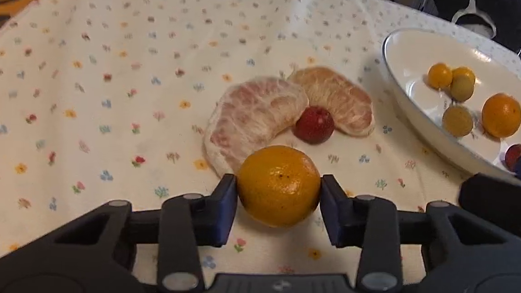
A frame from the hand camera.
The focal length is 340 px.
width of the small red fruit located at (x=315, y=125) - 24 millimetres
the small red fruit located at (x=315, y=125)/the whole orange located at (x=277, y=179) farther from lens - the small red fruit
